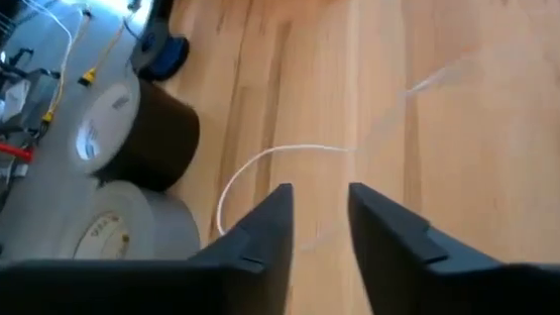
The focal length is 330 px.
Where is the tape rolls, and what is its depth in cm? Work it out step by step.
Pixel: (132, 165)
Opposite edges: (113, 180), (159, 88)
Apparent span = sqrt((159 - 113)^2 + (180 - 88)^2) = 103 px
Actual span: about 9.6 cm
Depth = focal length * actual span / apparent span = 330 * 9.6 / 103 = 30.8 cm
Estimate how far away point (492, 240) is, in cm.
18.6
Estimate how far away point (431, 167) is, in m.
0.22
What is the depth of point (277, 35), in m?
0.33
